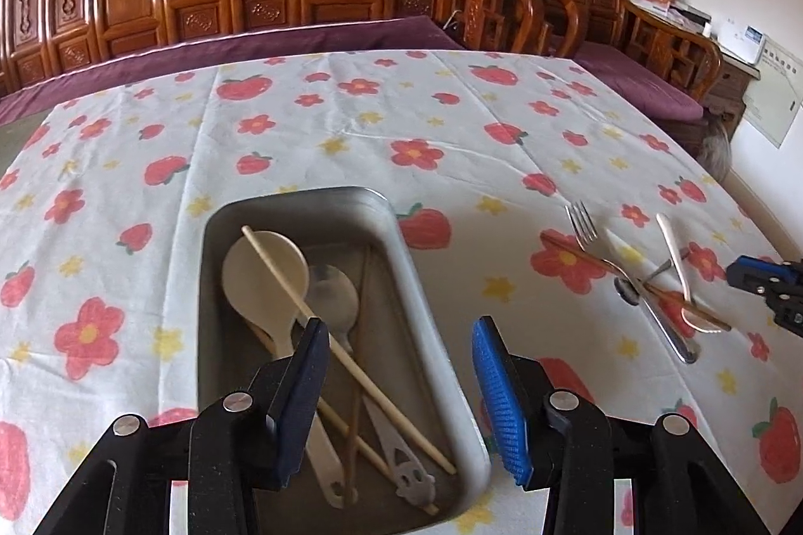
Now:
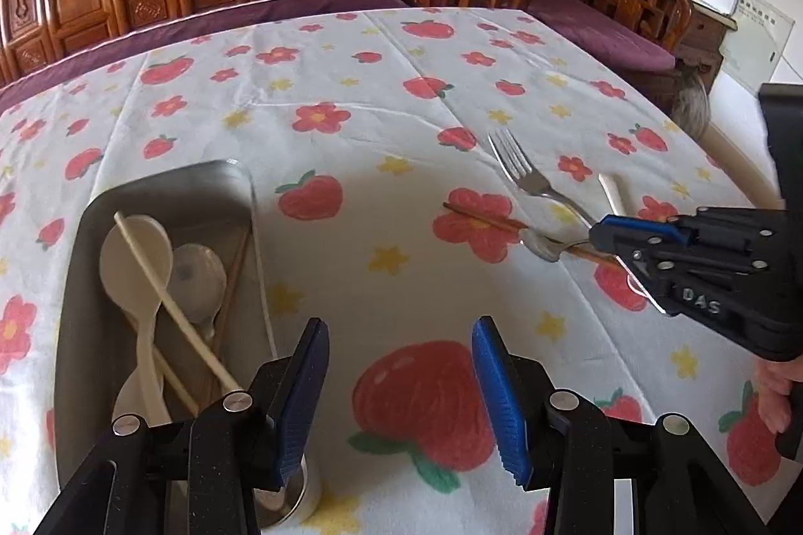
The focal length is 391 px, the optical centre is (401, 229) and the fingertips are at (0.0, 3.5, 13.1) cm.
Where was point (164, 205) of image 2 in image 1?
[289, 223]
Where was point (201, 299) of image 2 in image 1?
[335, 317]
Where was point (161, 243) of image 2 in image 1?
[297, 261]
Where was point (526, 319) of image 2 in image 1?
[608, 341]
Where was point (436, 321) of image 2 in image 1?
[543, 341]
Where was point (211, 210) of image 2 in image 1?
[334, 233]
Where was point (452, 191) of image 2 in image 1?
[542, 231]
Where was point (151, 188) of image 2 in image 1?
[279, 206]
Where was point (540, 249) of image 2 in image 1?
[616, 284]
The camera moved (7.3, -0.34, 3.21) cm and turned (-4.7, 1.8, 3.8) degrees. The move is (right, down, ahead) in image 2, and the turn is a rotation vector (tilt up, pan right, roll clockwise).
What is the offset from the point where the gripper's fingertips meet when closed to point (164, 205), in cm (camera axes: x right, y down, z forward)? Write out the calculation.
In image 1: (289, 223)
Lens distortion: too large to triangulate
Depth by eye ≈ 22.8 cm
Right of the camera ≈ -16.0 cm
Down from the camera ≈ -1.7 cm
From the fingertips = (right, down, depth) - fingertips = (-16.0, -1.7, 22.8) - (0.0, 3.5, 13.1) = (-16.0, -5.2, 9.7) cm
Between the fingers? no
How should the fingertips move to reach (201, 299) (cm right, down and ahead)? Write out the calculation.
In image 1: (335, 317)
Lens distortion: too large to triangulate
Depth by eye ≈ 21.0 cm
Right of the camera ≈ -12.1 cm
Down from the camera ≈ 4.2 cm
From the fingertips = (right, down, depth) - fingertips = (-12.1, 4.2, 21.0) - (0.0, 3.5, 13.1) = (-12.1, 0.7, 7.9) cm
Between the fingers? no
